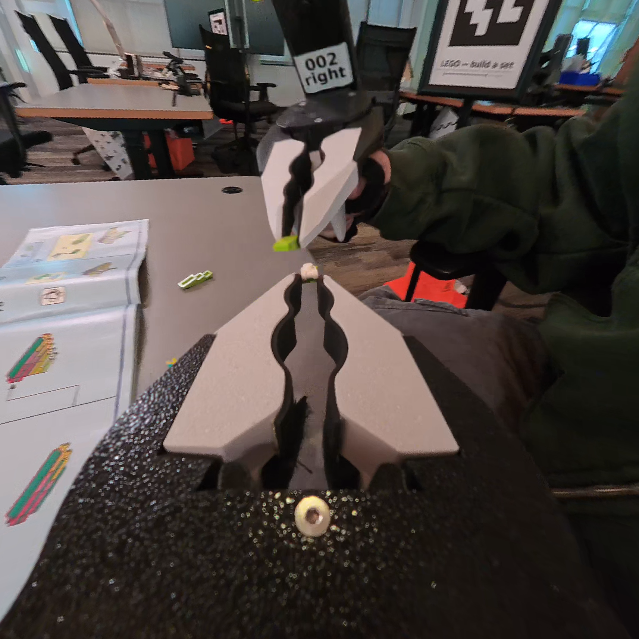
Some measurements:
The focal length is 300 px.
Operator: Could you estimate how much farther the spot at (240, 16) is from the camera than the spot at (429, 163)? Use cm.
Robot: The spot at (240, 16) is farther by 177.8 cm.
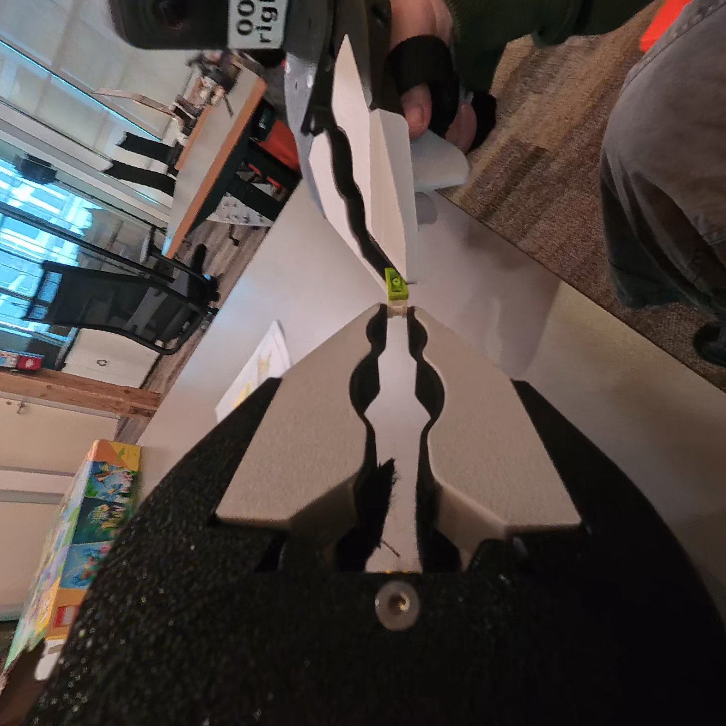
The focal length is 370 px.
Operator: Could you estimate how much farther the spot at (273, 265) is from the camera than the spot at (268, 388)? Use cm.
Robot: The spot at (273, 265) is farther by 34.6 cm.
